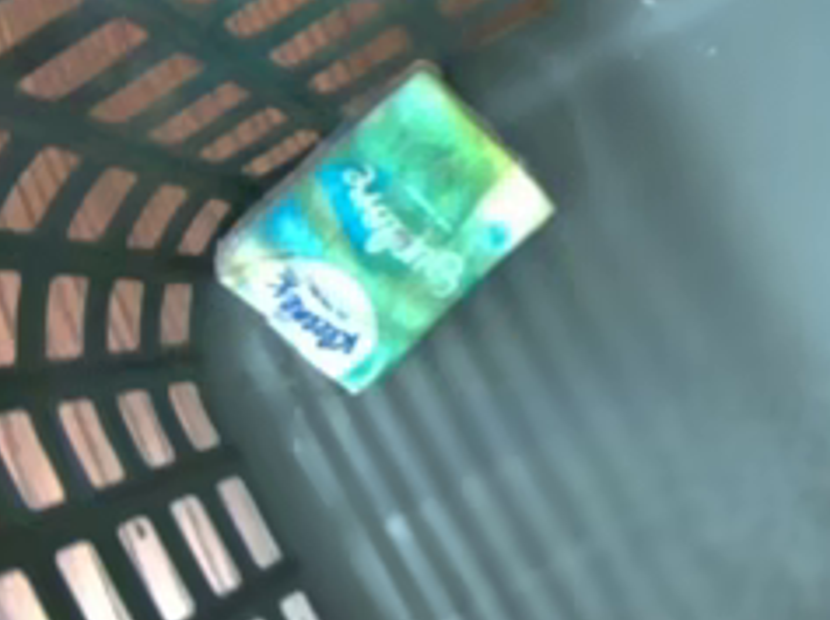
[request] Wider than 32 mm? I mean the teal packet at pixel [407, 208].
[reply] Yes.
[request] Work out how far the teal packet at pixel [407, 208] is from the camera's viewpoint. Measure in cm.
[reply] 28.5 cm.
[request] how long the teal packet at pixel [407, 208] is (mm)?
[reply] 73 mm.
